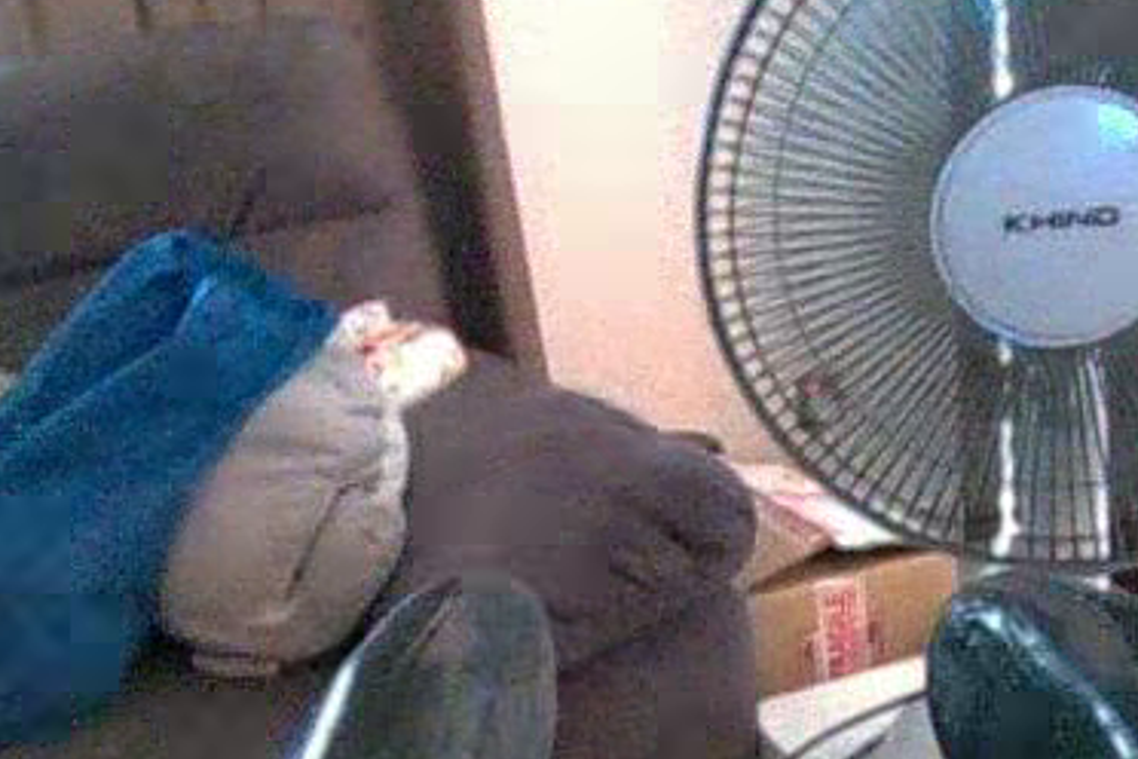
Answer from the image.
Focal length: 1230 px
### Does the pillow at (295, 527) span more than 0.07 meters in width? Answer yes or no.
yes

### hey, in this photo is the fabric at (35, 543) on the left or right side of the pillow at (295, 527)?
left

